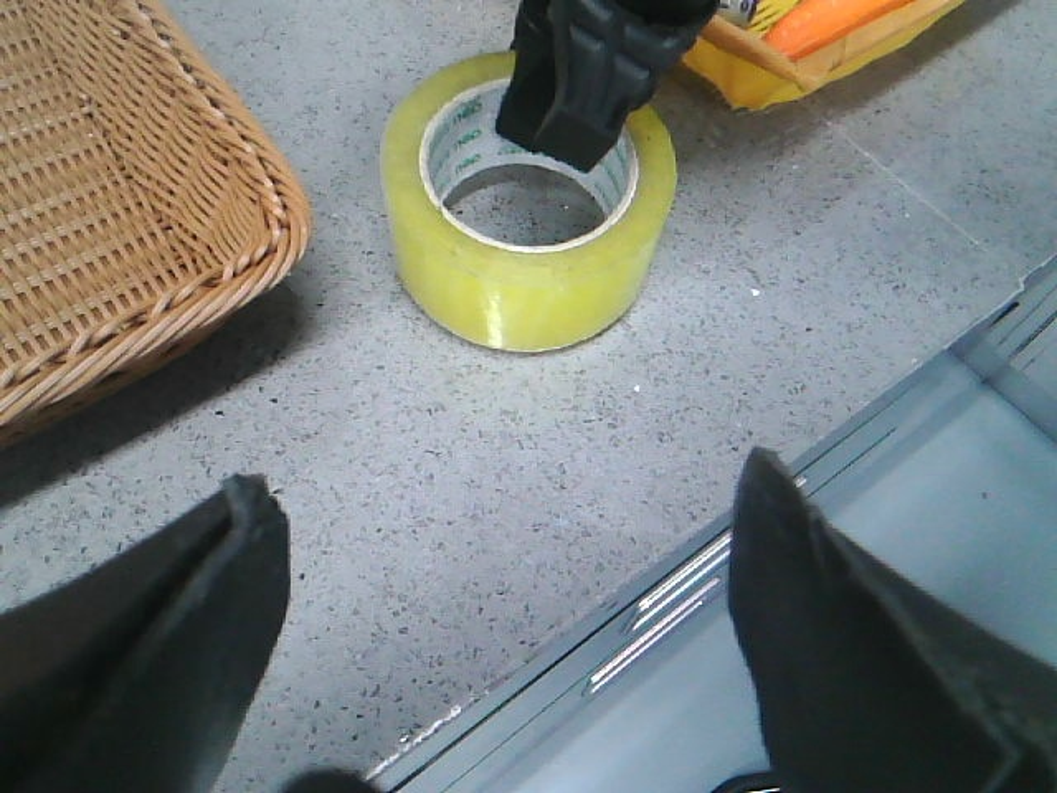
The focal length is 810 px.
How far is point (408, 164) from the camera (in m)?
0.31
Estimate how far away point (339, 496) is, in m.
0.29
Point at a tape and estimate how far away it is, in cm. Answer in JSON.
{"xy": [504, 296], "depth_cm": 29.5}
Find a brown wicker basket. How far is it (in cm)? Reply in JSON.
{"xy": [152, 207], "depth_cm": 34.0}
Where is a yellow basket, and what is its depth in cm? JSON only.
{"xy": [750, 73], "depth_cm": 35.8}
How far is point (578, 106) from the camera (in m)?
0.24
